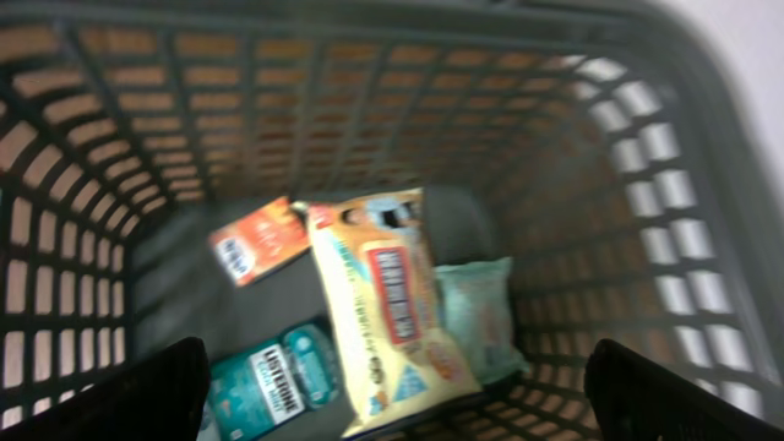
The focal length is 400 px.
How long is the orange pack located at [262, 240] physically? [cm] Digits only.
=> 7.4
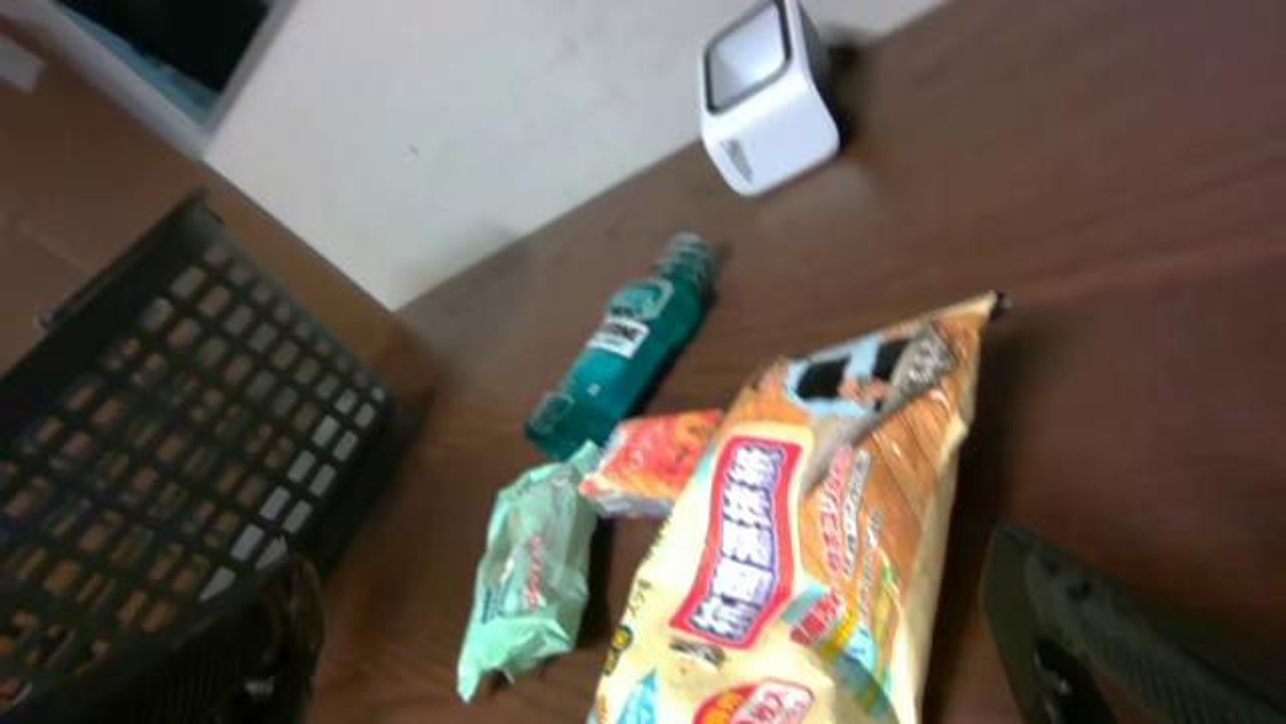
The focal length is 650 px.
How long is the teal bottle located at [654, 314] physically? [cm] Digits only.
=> 17.6
